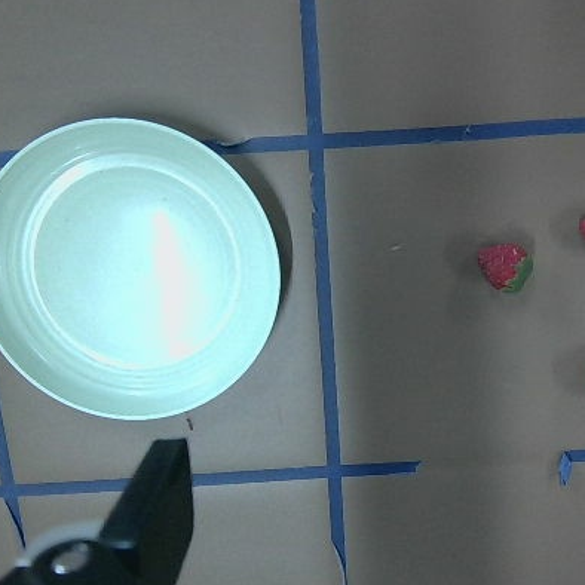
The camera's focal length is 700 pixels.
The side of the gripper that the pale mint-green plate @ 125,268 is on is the left.
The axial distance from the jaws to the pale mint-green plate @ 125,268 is 0.306 meters.
